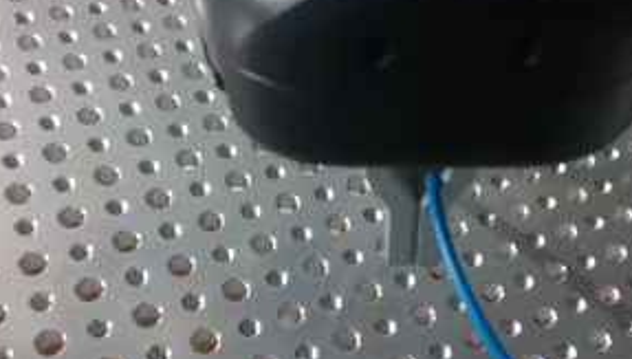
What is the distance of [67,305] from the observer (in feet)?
0.698

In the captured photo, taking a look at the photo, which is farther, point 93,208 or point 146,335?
point 93,208

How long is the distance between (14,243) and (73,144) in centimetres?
4.3

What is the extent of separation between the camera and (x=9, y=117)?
252 millimetres

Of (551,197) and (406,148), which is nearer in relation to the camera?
(406,148)

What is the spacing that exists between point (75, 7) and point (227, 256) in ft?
0.432

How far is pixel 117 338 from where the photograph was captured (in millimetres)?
208

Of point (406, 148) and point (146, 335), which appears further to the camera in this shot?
point (146, 335)

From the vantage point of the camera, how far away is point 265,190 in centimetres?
24.7

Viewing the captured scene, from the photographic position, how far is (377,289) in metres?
0.229

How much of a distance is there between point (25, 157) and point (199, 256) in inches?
2.83

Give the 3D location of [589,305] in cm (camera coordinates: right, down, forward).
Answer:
(9.9, 4.5, 23.4)

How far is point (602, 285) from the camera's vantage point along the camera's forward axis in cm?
24.0

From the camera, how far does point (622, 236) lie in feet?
0.836

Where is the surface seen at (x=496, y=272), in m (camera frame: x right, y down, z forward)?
(0.066, 0.034, 0.238)

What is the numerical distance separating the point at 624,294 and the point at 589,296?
0.015m

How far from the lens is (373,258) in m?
0.235
